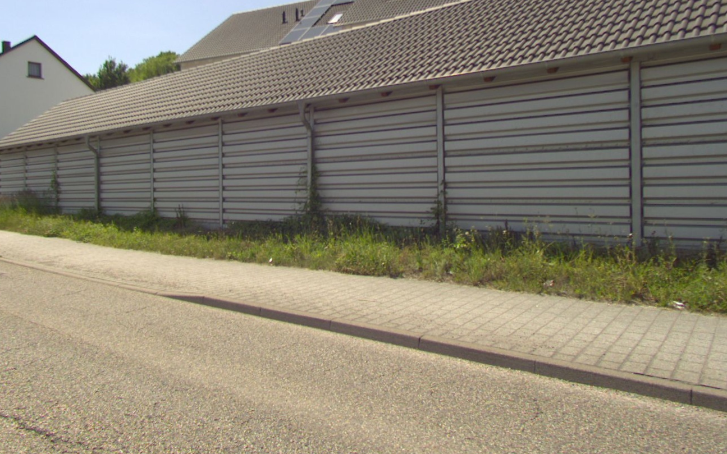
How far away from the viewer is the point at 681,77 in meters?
7.40

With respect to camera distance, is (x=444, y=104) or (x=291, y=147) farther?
(x=291, y=147)

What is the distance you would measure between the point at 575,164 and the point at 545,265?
1.76 m

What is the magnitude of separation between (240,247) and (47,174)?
10705 mm

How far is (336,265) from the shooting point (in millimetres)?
8865

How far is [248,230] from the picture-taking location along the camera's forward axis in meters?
11.6

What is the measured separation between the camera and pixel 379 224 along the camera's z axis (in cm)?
999

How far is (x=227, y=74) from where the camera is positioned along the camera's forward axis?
14517mm

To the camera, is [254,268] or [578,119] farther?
[254,268]

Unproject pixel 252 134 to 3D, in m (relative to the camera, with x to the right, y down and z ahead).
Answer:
(-2.39, -1.93, 11.72)

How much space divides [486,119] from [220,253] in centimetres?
532

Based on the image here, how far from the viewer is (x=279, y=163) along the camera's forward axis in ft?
37.4

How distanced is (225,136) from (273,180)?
1826 mm

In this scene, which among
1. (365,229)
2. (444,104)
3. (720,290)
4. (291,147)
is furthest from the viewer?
(291,147)

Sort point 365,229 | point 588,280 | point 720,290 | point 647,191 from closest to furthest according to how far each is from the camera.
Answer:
point 720,290 < point 588,280 < point 647,191 < point 365,229

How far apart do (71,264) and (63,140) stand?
7.29 meters

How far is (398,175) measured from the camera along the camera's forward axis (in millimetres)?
9717

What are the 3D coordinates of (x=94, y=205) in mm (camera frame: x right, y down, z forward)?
(-7776, -596, 15448)

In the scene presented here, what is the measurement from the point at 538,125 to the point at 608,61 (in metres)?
1.20

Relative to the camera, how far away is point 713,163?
723cm

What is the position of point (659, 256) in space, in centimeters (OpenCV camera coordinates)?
(350, 32, 722)

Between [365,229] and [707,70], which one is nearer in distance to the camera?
[707,70]

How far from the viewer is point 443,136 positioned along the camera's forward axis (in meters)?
9.19
